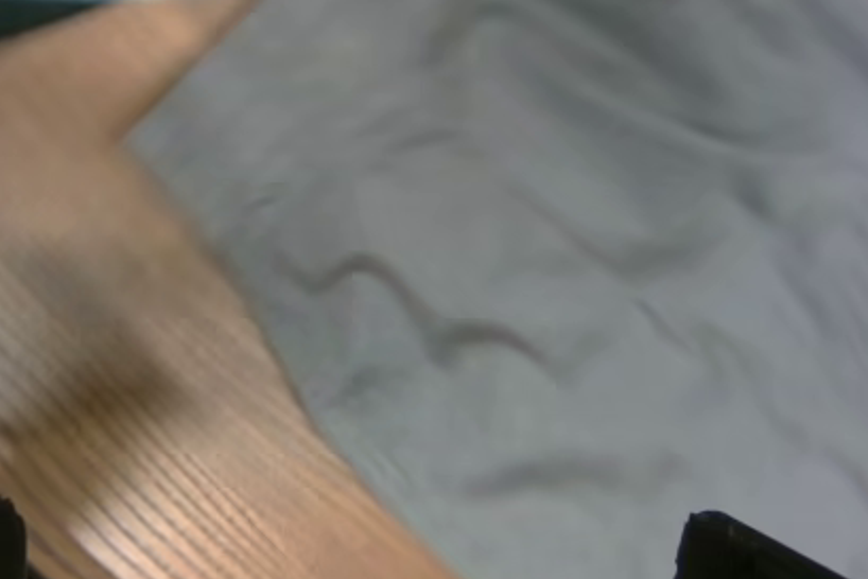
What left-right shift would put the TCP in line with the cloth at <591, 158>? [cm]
11.0 cm to the right.

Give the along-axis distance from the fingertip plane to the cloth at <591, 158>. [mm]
Roughly 244 mm.

